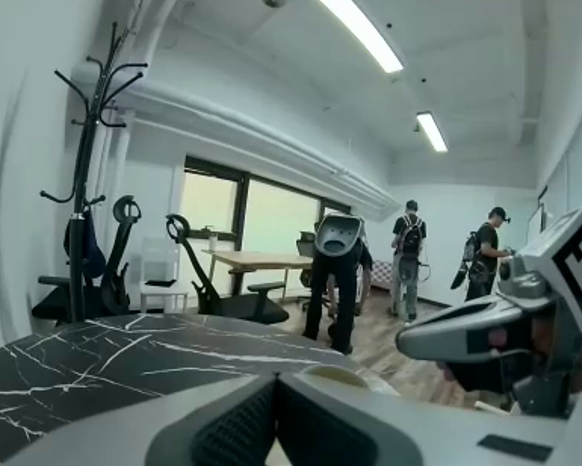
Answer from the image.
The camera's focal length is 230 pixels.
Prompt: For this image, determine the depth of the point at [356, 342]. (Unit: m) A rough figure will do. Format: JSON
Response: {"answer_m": 2.2}

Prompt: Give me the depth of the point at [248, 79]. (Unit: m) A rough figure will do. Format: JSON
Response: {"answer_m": 2.5}

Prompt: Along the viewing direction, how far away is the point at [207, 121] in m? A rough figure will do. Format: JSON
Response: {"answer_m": 2.0}

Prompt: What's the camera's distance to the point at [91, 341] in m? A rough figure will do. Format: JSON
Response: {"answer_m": 0.3}

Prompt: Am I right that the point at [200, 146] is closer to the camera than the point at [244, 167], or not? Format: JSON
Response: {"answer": true}

